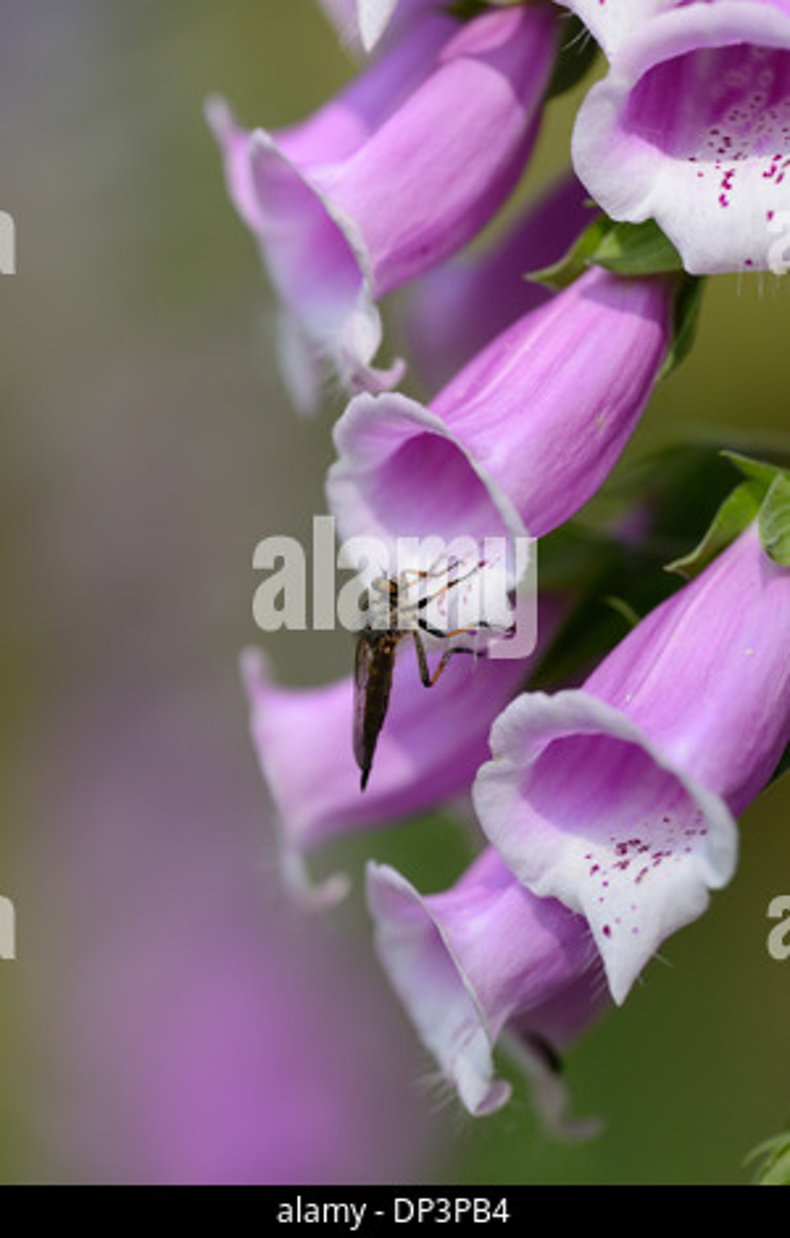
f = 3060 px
What's the depth of the fly on flower seen at [391, 638] in this frame? Roughly is fine. Answer in a sentence.
Answer:
It's roughly 10 inches from the lens.
Is it more than 4 inches from the camera to pixel [725, 27]? (Y/N)
Answer:
Y.
Say the depth of the bell-shaped flower seen at [509, 425]. Roughly is fine. Tell me briefly.
Answer:
Somewhere near 9 inches.
From this vantage point, how far off is pixel [588, 841]? Roughly is fine. Tell me briefly.
Answer:
Somewhere near 9 inches.
What's the depth of the green sepal seen at [612, 254] in this frame? Roughly is fine. Answer in a sentence.
Answer:
It's 9 inches away.
How much distance separates the camera from pixel [714, 609]? Roughly is fine. Tell me briefly.
Answer:
Estimated at 9 inches.
Say the depth of pixel [351, 507]. Roughly is fine. Tell me briefly.
Answer:
About 9 inches from the camera.
